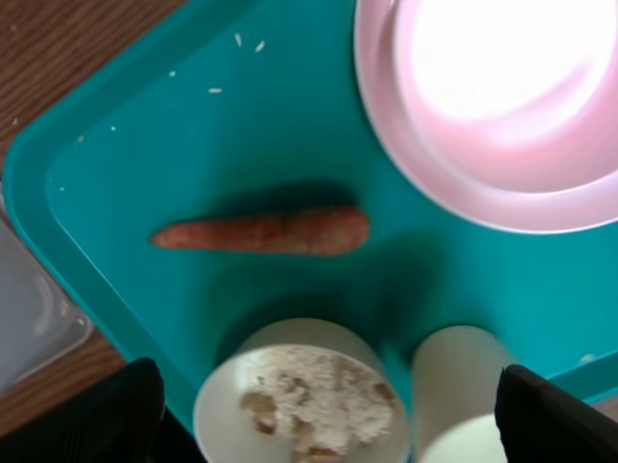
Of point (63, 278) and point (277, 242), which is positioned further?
point (63, 278)

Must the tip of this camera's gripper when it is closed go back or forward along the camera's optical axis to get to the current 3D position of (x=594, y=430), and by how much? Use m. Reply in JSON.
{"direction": "back", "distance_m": 0.033}

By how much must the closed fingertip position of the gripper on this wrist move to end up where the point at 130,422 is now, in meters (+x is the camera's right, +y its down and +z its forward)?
(-0.039, 0.003, -0.012)

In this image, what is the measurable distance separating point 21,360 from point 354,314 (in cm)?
23.1

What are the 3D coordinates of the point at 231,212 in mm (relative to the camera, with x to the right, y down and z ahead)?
(-44, -11, 241)

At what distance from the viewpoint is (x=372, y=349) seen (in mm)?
261

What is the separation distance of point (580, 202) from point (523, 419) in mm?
163

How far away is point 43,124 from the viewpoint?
0.22 meters

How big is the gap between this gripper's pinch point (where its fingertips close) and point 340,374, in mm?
160

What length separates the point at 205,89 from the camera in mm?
220

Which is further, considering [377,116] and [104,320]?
[104,320]

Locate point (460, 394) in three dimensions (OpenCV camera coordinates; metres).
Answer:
(0.070, 0.076, 0.190)

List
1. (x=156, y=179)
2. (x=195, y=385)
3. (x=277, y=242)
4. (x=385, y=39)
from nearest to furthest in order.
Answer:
(x=385, y=39)
(x=277, y=242)
(x=156, y=179)
(x=195, y=385)

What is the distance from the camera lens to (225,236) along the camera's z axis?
0.23 m

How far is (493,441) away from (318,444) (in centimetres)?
11.8

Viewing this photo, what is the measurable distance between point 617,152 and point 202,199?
0.692ft

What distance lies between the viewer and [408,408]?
0.27m

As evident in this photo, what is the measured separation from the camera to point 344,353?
0.696 ft

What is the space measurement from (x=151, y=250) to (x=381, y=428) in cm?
17.3

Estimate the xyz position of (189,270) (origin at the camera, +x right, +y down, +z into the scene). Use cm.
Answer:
(-7.2, 2.4, 25.7)

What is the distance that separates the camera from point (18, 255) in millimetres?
267

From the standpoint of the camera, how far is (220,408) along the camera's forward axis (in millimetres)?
258

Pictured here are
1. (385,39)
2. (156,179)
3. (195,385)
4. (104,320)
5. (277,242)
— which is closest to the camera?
(385,39)

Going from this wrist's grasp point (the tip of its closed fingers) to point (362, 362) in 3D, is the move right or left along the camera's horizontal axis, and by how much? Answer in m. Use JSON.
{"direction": "right", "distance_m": 0.023}

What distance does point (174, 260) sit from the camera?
25.6cm

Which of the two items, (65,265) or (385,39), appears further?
(65,265)
